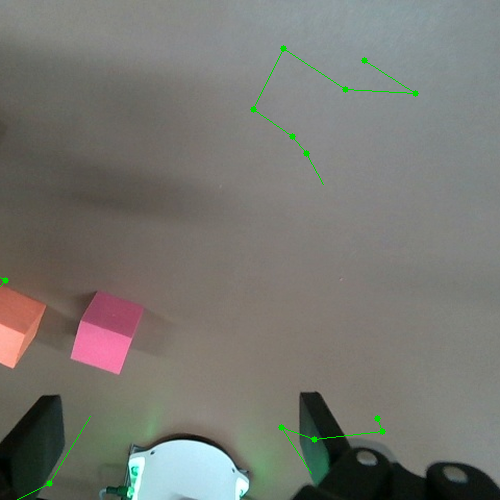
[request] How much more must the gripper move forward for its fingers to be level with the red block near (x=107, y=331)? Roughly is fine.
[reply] 27 centimetres
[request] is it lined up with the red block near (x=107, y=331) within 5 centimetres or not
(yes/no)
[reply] no
